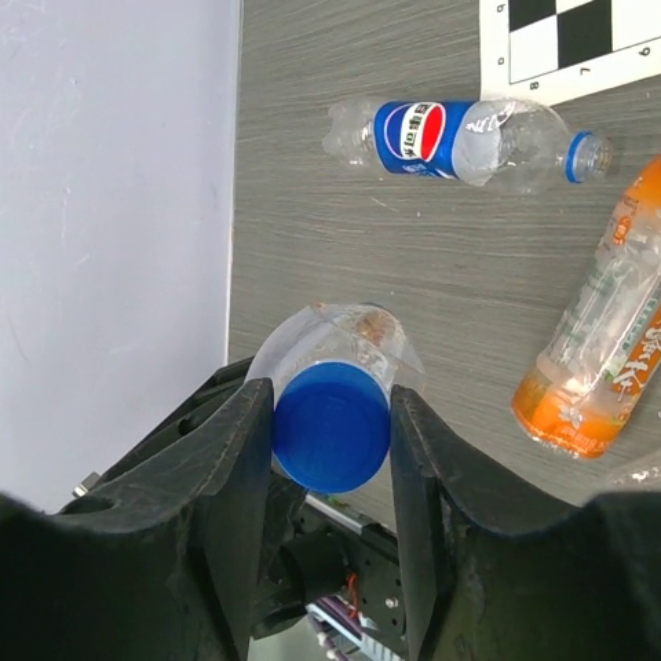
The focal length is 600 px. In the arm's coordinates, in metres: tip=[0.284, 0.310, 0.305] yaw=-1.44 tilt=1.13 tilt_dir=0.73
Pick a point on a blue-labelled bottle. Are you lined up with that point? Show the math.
Blue-labelled bottle: pixel (324, 453)
Where the gripper would land, going straight down: (329, 399)
Error right in the picture ≈ 0.003 m
Error up in the picture ≈ -0.013 m
Picture right, in the arm's axes = (cos(yaw), sin(yaw)) = (cos(-1.44), sin(-1.44)) = (0.130, -0.991)
Picture up, in the arm's axes = (-sin(yaw), cos(yaw)) = (0.991, 0.130)
Move = error right × picture right + error up × picture up = 0.003 × (0.130, -0.991) + (-0.013) × (0.991, 0.130) = (-0.012, -0.005) m
Goal = tip + move = (0.284, 0.310) + (-0.012, -0.005) = (0.272, 0.305) m
Distance to move = √((-0.012)² + (-0.005)²) = 0.013 m
Lined up (within 0.02 m)? 0.013 < 0.02, so yes
